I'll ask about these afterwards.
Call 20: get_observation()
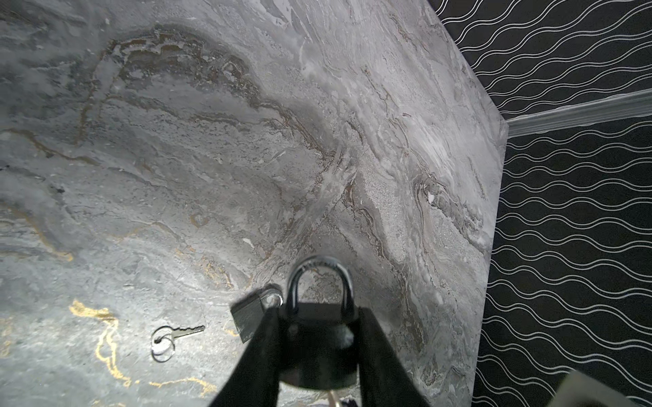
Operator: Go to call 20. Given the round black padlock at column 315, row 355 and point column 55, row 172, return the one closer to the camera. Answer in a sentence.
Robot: It looks like the round black padlock at column 315, row 355 is nearer.
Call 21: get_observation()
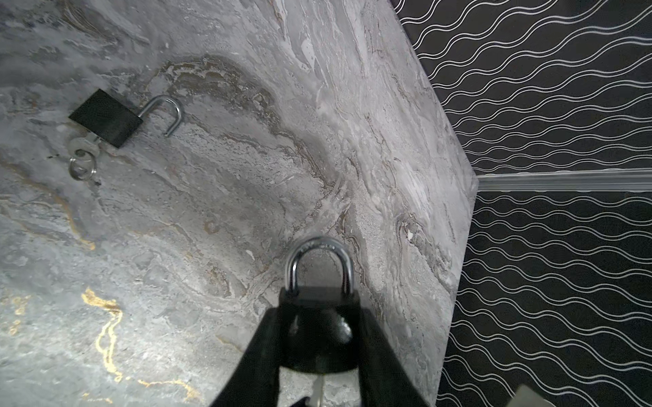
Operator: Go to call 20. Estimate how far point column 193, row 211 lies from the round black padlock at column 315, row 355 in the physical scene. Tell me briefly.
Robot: About 17.1 centimeters.
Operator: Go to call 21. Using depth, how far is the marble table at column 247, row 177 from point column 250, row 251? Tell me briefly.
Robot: About 7.5 centimeters.
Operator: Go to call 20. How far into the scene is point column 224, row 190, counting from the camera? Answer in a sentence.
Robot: Point column 224, row 190 sits about 21.9 centimeters away.
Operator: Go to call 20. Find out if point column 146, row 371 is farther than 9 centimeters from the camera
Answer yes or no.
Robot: yes
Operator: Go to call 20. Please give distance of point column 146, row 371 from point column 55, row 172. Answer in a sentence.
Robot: It's about 15.7 centimeters.
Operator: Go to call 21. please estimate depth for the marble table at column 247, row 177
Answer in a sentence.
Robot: The camera is 24.6 centimeters from the marble table at column 247, row 177.
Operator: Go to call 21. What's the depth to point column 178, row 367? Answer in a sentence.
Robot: It's about 20.7 centimeters away.
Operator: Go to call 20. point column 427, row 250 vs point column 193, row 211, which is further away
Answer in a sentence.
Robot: It's point column 427, row 250.
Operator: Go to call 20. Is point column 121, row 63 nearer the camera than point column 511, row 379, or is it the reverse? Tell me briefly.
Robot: Point column 121, row 63, I think.
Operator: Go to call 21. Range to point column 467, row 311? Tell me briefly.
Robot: 61.4 centimeters from the camera.
